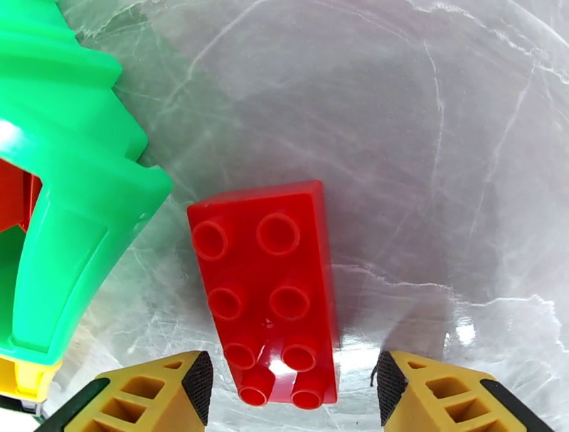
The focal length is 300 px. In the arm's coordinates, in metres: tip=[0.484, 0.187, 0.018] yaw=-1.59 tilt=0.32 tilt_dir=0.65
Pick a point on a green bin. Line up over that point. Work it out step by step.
Green bin: pixel (63, 177)
Where the gripper would land: (299, 367)
Gap right in the image ≈ -0.038 m
Gap up in the image ≈ 0.066 m
Image right, in the arm's axes = (cos(yaw), sin(yaw)) = (cos(-1.59), sin(-1.59)) = (-0.019, -1.000)
Image up, in the arm's axes = (-sin(yaw), cos(yaw)) = (1.000, -0.019)
Move = gap right · image right + gap up · image up = -0.038 · (-0.019, -1.000) + 0.066 · (1.000, -0.019) = (0.067, 0.037) m
Target = tip + move = (0.484, 0.187) + (0.067, 0.037) = (0.551, 0.224) m
Distance to move = √(0.067² + 0.037²) = 0.077 m
Lined up before the move (within 0.02 m)? 0.077 ≥ 0.02, so no
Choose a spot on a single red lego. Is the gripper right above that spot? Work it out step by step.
Single red lego: pixel (267, 292)
Where the gripper would land: (299, 367)
Gap right in the image ≈ -0.007 m
Gap up in the image ≈ 0.034 m
Image right, in the arm's axes = (cos(yaw), sin(yaw)) = (cos(-1.59), sin(-1.59)) = (-0.019, -1.000)
Image up, in the arm's axes = (-sin(yaw), cos(yaw)) = (1.000, -0.019)
Move = gap right · image right + gap up · image up = -0.007 · (-0.019, -1.000) + 0.034 · (1.000, -0.019) = (0.034, 0.006) m
Target = tip + move = (0.484, 0.187) + (0.034, 0.006) = (0.518, 0.193) m
Distance to move = √(0.034² + 0.006²) = 0.035 m
Lined up (within 0.02 m)? 0.035 ≥ 0.02, so no
